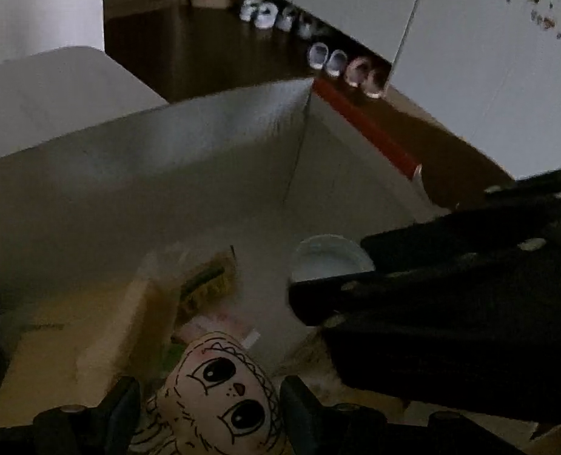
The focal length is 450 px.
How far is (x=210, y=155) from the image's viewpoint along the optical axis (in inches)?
10.20

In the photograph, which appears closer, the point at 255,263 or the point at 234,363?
the point at 234,363

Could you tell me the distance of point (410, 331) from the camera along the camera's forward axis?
0.093 meters

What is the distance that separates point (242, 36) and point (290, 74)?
41.8cm

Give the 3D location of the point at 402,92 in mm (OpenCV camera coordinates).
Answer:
(544, -595, 1892)

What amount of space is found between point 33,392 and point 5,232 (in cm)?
8.4

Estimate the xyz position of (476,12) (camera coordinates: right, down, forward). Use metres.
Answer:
(0.756, -0.813, 1.458)

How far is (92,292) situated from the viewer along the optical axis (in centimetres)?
19.4

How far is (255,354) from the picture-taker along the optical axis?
0.256m

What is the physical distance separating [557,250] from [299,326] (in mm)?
197

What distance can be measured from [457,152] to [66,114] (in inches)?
14.23

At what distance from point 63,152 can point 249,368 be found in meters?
0.132

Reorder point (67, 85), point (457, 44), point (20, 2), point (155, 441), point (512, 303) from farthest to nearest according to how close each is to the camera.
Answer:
point (457, 44) > point (20, 2) > point (67, 85) > point (155, 441) > point (512, 303)

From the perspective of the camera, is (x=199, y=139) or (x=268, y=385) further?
(x=199, y=139)

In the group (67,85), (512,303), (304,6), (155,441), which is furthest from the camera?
(304,6)

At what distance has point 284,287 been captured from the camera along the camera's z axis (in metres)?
0.292

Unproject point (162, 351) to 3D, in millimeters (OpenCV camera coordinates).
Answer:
(-51, 54, 187)

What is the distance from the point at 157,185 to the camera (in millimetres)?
249

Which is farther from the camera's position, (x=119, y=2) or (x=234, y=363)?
(x=119, y=2)

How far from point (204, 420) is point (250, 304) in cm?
14.5

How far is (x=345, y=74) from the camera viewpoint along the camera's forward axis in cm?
201.0

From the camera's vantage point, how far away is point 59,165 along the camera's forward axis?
0.197 metres

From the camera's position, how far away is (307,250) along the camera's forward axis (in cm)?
20.9
